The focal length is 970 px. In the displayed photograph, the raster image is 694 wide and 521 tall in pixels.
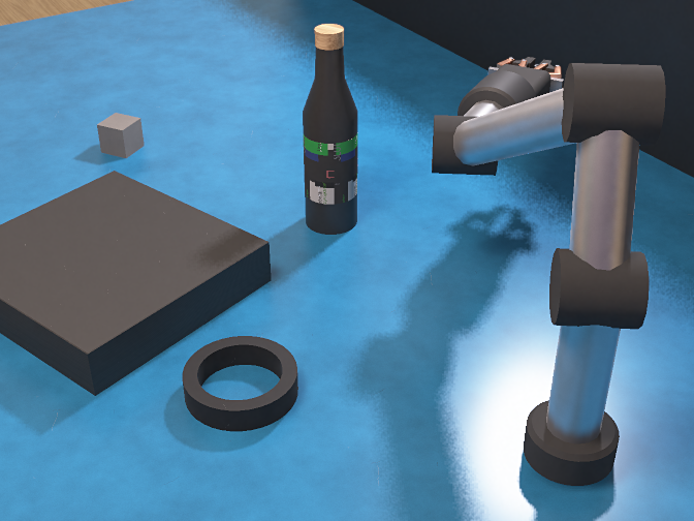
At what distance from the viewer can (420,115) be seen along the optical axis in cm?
135.9

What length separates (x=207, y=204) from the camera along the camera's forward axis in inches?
45.50

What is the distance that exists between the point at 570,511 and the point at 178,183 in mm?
651

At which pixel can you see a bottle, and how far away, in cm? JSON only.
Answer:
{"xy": [329, 140], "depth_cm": 103.2}

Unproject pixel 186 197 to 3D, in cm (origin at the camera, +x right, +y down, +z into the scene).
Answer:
(-19.4, -7.6, 116.8)

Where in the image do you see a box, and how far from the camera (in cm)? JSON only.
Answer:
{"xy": [103, 277], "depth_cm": 94.0}

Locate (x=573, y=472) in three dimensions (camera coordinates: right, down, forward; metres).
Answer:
(0.180, 0.168, 0.769)

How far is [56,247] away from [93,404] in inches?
7.87

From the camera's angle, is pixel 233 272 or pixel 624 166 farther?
pixel 233 272

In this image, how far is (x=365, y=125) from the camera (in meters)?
1.332

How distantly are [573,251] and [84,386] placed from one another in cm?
45.5

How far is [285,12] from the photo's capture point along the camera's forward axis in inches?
67.27

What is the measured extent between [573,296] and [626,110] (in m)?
0.134

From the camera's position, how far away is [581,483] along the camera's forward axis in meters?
0.776

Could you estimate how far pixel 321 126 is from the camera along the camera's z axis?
1025 millimetres

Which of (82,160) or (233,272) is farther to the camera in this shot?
(82,160)

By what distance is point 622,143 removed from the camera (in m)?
0.676

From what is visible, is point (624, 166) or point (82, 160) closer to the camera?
point (624, 166)

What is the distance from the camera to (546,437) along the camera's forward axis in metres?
0.779

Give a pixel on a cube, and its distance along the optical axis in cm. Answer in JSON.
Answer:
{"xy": [120, 134], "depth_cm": 123.6}
